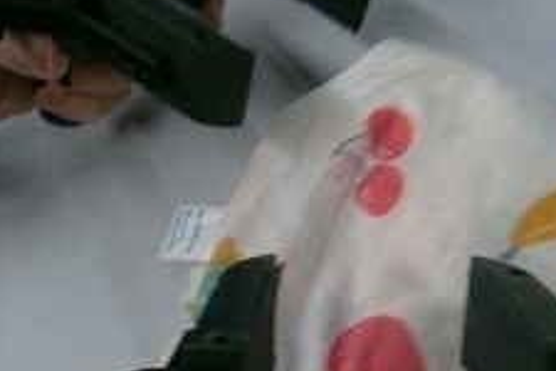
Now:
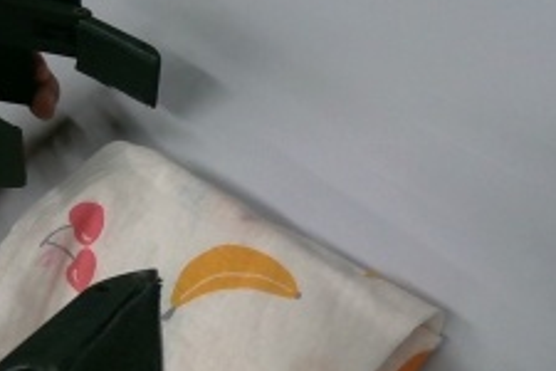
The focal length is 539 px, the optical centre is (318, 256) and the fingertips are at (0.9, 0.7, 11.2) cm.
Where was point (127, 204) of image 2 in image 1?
[439, 114]
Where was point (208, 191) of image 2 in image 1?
out of view
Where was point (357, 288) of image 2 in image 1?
out of view
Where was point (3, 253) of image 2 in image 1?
[261, 159]
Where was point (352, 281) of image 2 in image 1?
out of view
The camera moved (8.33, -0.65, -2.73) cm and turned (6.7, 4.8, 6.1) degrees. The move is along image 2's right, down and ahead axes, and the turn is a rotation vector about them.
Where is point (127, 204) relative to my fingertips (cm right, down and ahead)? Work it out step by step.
Match in image 1: (439, 114)
Lens distortion: small
Without the rotation = (439, 114) rotated by (-6.7, -4.8, -6.1) degrees = (378, 172)
Shift in x = 378 - 127 = 251 px
Pixels from centre = 378 - 318 = 60 px
Depth = (focal length * move right - pixels from centre * move ahead) / shift = (539 * 8.33 - 60 * (-2.73)) / 251 = (4489.87 - (-163.8)) / 251 = 4653.67 / 251 = 18.5 cm
Right of the camera = (x - centre x) * depth / focal length = (127 - 318) * 18.5 / 539 = -6.6 cm
Down from the camera = (y - centre y) * depth / focal length = (204 - 256) * 18.5 / 539 = -1.8 cm
Offset = (right, down, depth) - fingertips = (-6.6, -1.8, 18.5) - (0.9, 0.7, 11.2) = (-7.5, -2.5, 7.3) cm
Would the fingertips close on that exact spot? no
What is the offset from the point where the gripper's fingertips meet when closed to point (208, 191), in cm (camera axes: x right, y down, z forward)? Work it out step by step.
Match in image 1: out of view, so can't triangulate
Estimated depth ~ 17.6 cm
Right of the camera = (x - centre x) * depth / focal length = (208 - 318) * 17.6 / 539 = -3.6 cm
Down from the camera = (y - centre y) * depth / focal length = (191 - 256) * 17.6 / 539 = -2.1 cm
Offset = (right, down, depth) - fingertips = (-3.6, -2.1, 17.6) - (0.9, 0.7, 11.2) = (-4.5, -2.8, 6.4) cm
Would the fingertips close on that exact spot? no
